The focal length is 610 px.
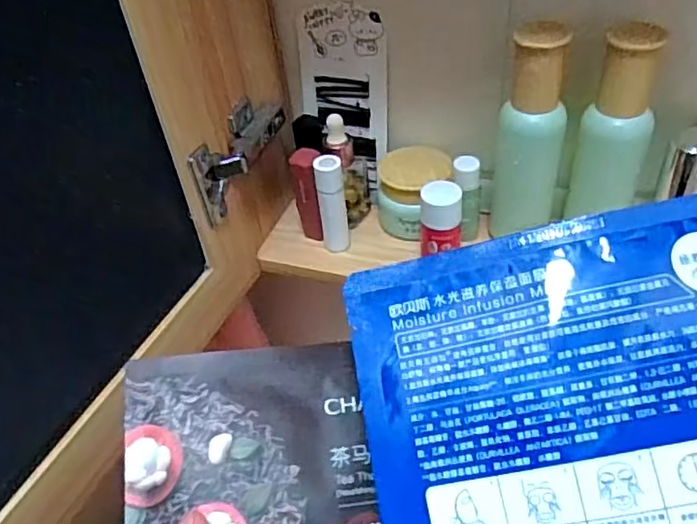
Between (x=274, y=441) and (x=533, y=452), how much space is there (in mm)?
106

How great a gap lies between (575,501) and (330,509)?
96 millimetres

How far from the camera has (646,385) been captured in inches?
7.93

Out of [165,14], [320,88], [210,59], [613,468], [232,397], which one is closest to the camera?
[613,468]

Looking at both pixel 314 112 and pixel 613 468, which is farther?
pixel 314 112

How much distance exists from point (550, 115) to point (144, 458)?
0.332 metres

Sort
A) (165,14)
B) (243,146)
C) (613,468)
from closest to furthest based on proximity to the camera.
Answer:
(613,468)
(165,14)
(243,146)

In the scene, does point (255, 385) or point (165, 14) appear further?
point (165, 14)

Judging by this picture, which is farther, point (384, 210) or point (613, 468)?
point (384, 210)

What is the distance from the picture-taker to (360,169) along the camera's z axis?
1.685ft

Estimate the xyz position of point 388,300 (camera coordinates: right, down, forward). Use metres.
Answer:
(0.015, 0.015, 0.232)

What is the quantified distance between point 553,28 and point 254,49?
0.217 metres

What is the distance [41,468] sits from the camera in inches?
13.69

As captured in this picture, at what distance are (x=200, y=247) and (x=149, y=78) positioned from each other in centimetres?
12.9

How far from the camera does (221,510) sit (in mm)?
238

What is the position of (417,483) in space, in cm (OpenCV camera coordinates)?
(2.4, 7.6, 20.8)

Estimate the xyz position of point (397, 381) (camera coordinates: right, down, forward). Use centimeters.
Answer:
(1.8, 4.3, 22.0)

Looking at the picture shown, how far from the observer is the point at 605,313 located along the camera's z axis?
20.9 centimetres

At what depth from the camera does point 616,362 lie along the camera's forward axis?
20.5 cm

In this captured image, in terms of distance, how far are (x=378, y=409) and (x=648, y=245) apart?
111 millimetres

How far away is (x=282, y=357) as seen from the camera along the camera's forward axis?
27.2 cm

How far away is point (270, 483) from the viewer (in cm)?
24.4

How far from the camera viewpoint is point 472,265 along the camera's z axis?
0.228 meters
